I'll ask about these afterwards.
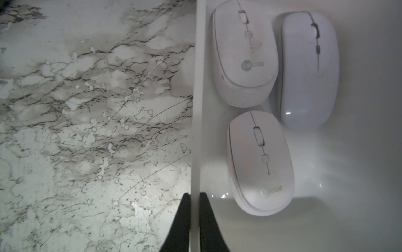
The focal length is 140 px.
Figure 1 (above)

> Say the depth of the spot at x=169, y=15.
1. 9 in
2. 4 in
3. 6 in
3
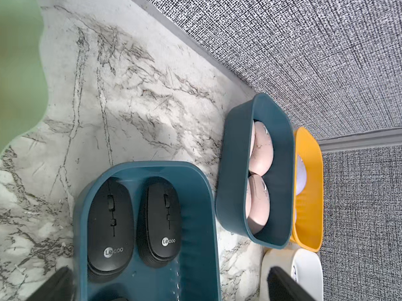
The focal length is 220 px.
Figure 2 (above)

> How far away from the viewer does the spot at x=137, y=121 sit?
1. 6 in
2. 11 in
2
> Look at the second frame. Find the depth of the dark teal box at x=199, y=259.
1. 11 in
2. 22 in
1
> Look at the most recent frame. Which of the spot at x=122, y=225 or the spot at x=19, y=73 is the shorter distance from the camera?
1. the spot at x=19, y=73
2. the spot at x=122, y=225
1
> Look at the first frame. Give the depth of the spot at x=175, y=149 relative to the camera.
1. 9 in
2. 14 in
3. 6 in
3
